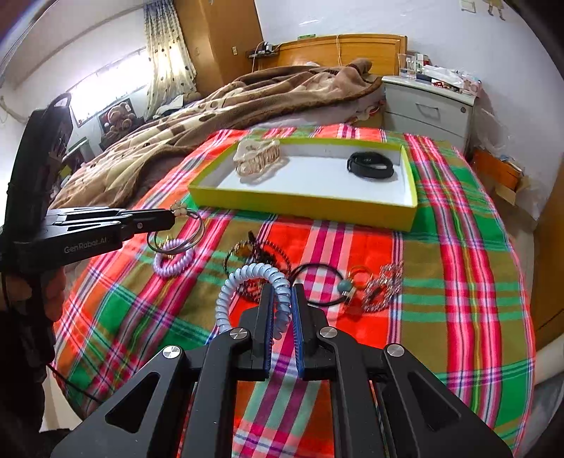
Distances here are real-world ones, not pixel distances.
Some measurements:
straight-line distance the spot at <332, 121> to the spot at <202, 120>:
0.547m
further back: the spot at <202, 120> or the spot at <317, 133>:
The spot at <202, 120>
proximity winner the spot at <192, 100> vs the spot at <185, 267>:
The spot at <185, 267>
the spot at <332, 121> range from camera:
0.668m
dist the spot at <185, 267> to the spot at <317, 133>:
0.338m
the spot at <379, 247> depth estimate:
0.193m
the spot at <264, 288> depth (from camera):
0.112m
